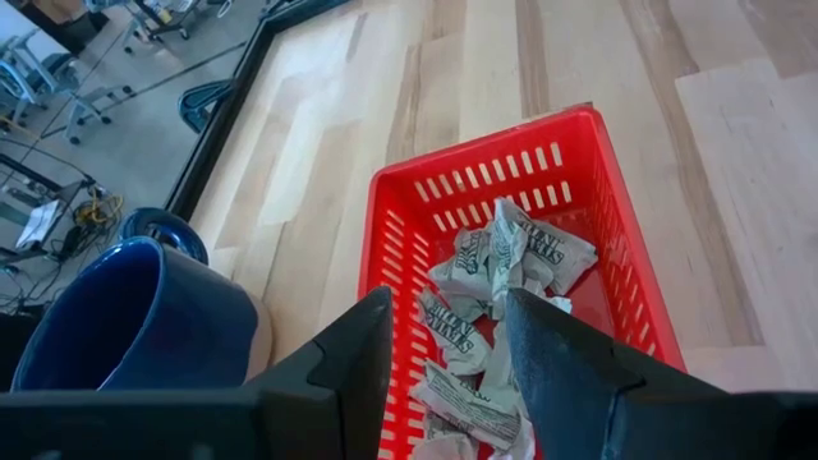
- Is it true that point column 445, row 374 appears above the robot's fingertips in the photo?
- No.
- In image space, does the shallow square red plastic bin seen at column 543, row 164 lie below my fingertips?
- No.
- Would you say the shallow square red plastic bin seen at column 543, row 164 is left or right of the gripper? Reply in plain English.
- Right, judging by the image.
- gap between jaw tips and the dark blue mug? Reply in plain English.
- About 15.6 centimetres straight-line.
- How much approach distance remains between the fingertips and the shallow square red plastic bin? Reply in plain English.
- Approximately 10.5 centimetres.
